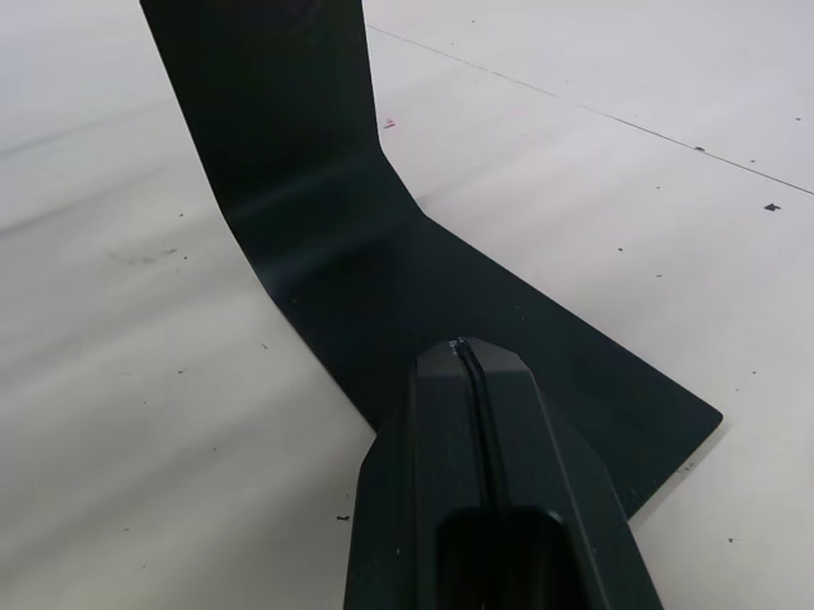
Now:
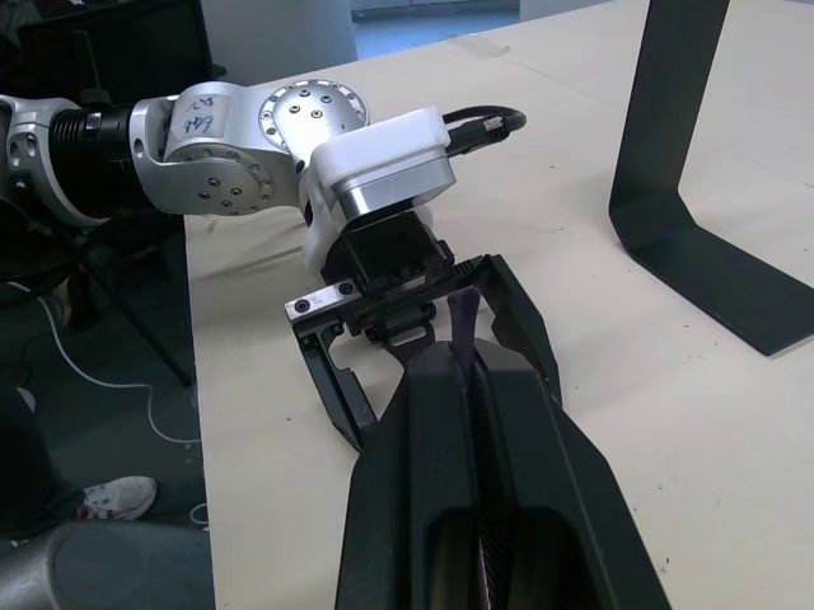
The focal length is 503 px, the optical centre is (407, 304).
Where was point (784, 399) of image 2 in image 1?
out of view
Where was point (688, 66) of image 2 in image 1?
out of view
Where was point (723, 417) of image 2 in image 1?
out of view
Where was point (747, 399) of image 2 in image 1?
out of view
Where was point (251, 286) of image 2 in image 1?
out of view
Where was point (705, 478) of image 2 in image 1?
out of view
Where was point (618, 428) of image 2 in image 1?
out of view
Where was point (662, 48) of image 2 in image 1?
out of view
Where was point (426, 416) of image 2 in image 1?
on the gripper
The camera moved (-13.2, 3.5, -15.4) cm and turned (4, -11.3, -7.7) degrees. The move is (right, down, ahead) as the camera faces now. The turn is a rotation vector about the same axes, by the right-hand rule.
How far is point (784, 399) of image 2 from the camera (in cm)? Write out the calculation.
In image 1: out of view, so can't triangulate
Estimated depth: about 20.4 cm
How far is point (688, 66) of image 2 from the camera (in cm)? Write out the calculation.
In image 1: out of view, so can't triangulate
Estimated depth: about 23.7 cm
